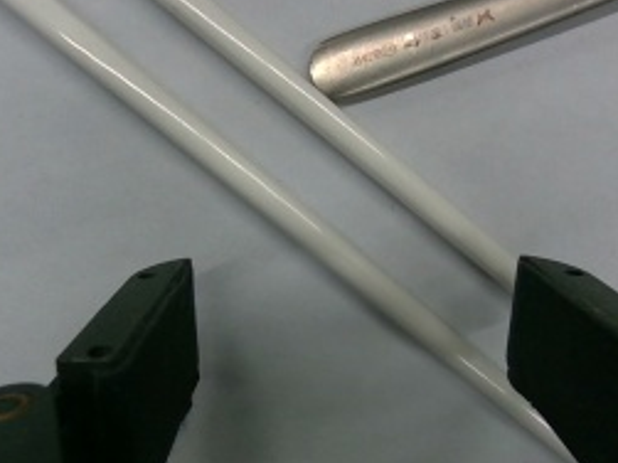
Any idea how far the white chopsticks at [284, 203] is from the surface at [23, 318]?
about 0.060 meters
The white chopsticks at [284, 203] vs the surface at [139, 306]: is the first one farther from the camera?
yes
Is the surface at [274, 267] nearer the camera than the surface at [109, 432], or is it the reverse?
the surface at [109, 432]
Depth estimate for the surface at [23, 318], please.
about 0.111 meters
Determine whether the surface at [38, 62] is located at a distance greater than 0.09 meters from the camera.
yes
